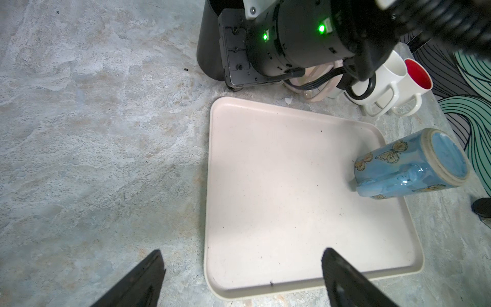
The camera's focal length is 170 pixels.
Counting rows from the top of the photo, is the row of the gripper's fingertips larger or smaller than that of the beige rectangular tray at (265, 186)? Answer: larger
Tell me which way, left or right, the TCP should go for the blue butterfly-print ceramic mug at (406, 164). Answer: right
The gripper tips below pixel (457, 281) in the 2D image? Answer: no
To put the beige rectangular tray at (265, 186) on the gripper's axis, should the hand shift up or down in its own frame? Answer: down
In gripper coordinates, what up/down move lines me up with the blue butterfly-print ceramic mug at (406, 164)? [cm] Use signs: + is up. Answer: -3.6
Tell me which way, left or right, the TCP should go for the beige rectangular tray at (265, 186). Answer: right
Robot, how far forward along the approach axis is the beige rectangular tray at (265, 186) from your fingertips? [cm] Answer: 15.9
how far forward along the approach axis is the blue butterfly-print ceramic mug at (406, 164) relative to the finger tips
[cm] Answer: 15.9
